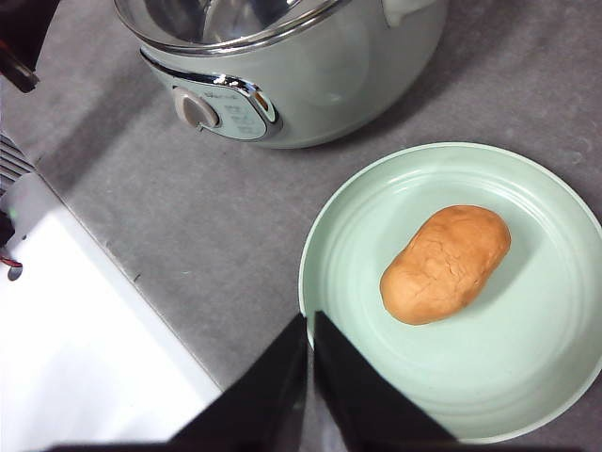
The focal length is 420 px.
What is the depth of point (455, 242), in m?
0.256
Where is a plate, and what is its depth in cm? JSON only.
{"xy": [528, 378], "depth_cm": 26.4}
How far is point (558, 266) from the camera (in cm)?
28.2
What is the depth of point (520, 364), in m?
0.269
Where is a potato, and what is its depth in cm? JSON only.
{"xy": [446, 265], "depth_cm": 25.4}
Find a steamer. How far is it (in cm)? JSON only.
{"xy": [310, 85], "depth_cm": 28.7}
